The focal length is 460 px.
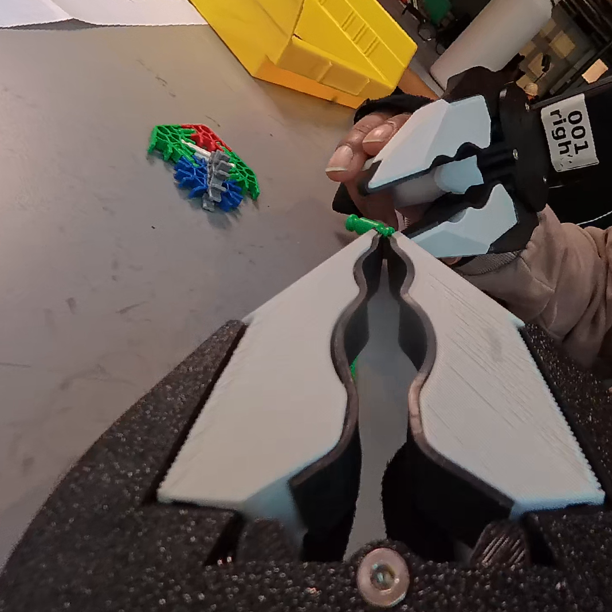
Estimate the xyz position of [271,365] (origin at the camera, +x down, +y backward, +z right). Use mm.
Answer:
(11, -90, -5)

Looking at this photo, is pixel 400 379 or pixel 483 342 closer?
pixel 483 342

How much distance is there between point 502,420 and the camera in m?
0.072

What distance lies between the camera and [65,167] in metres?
0.223

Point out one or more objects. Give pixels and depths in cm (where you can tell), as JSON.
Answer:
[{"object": "white bottle", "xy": [496, 20], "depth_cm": 67.9}, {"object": "short green rod", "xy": [367, 226]}]

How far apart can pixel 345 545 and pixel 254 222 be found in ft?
0.585

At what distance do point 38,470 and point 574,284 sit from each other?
40.3 centimetres

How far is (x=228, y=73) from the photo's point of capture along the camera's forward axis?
394 mm

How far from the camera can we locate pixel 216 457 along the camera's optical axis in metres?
0.074

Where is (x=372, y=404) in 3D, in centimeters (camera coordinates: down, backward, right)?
(5.0, -24.0, 3.7)

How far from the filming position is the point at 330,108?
498 millimetres

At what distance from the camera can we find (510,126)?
0.736 feet

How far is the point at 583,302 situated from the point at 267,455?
0.412 m

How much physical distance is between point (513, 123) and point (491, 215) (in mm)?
63

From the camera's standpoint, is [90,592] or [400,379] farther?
[400,379]

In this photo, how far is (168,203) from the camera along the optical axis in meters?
0.247

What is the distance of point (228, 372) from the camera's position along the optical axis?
0.293 feet
